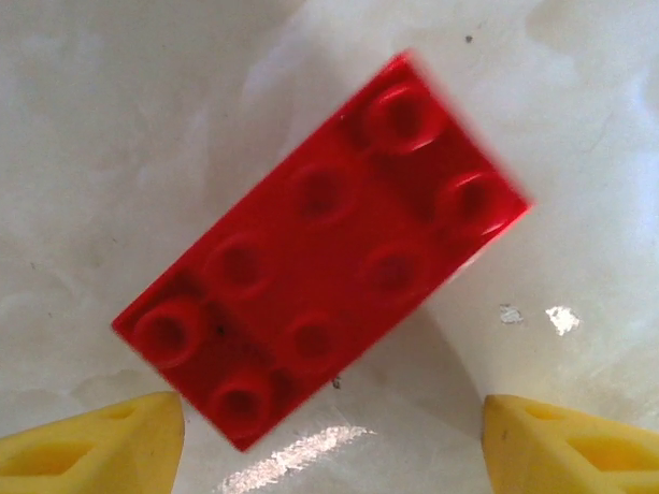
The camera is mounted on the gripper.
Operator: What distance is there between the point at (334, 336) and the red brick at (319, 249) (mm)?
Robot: 14 mm.
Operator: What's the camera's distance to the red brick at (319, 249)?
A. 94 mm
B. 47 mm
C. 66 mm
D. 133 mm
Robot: C.
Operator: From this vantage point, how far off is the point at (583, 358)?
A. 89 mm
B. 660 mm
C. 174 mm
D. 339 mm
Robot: A.
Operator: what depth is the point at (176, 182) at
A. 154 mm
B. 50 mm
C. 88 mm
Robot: C.
